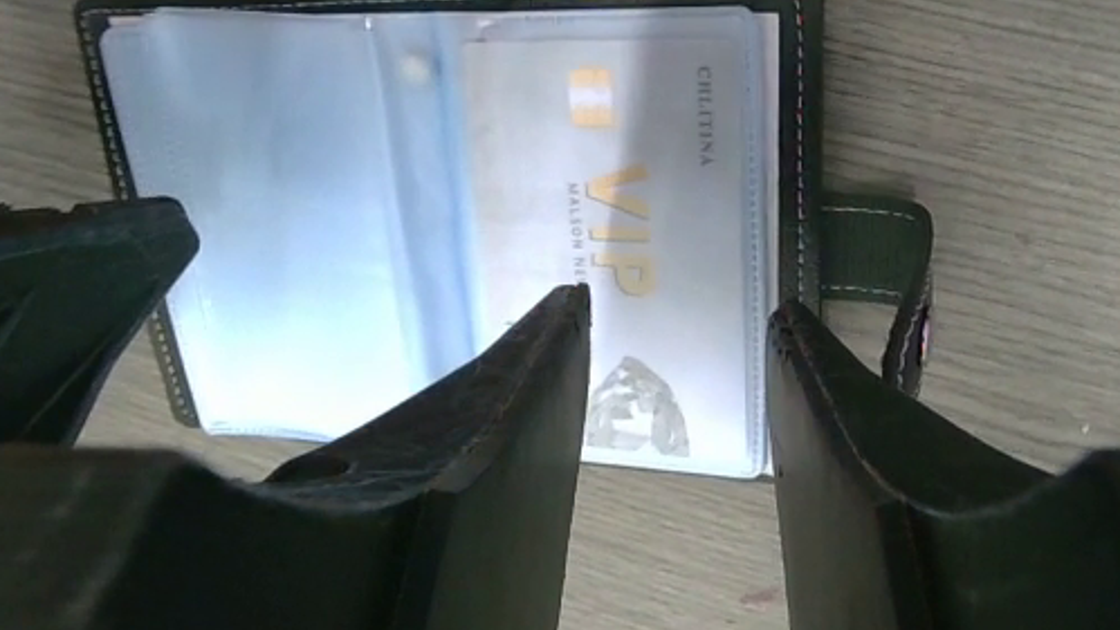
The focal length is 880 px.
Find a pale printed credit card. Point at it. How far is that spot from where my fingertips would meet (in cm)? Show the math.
Where the fingertips would meet: pixel (673, 318), depth ≈ 14.9 cm
Pale printed credit card: pixel (613, 158), depth ≈ 16.6 cm
Forward = object depth − fingertip depth = 16.6 − 14.9 = 1.7 cm
Right of the fingertips ≈ -1.2 cm
Down from the fingertips ≈ -2.8 cm
Total distance = √(forward² + right² + down²) = √(1.7² + (-1.2)² + (-2.8)²) = 3.5 cm
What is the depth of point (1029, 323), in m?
0.164
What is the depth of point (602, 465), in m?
0.196
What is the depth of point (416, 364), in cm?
19.0
